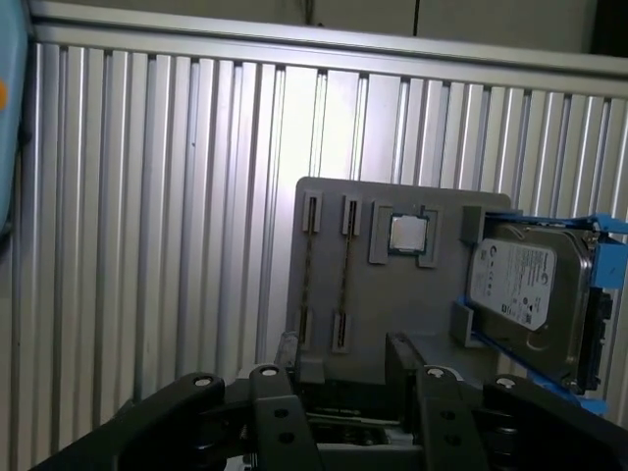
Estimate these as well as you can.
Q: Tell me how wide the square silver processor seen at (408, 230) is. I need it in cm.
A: 3 cm
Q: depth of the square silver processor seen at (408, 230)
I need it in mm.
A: 354 mm
